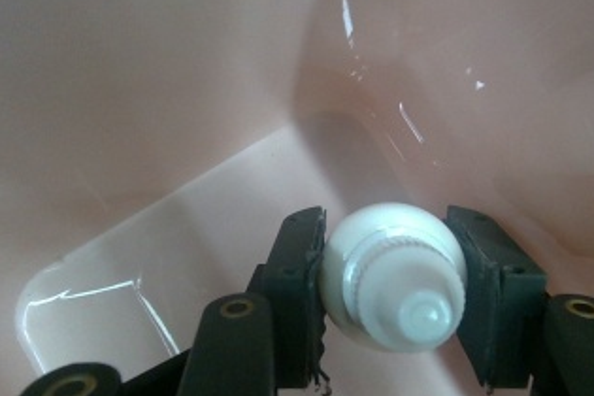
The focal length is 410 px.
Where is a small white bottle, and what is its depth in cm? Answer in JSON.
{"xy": [395, 261], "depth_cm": 7.7}
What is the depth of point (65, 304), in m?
0.14
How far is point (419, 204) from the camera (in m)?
0.15
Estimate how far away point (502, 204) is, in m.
0.15
